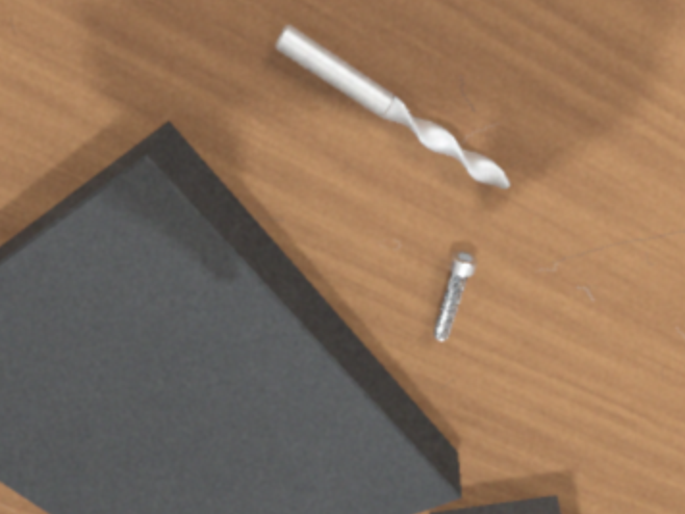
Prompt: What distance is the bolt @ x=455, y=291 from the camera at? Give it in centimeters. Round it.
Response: About 20 cm.

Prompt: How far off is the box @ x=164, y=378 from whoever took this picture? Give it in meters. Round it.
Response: About 0.20 m.

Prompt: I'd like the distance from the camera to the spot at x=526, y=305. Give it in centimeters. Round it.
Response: About 20 cm.

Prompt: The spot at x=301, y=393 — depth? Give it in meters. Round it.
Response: About 0.20 m.

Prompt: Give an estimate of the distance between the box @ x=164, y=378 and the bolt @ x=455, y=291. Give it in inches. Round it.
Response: About 4 in.

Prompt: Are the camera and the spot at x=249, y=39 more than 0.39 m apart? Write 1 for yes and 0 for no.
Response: 0

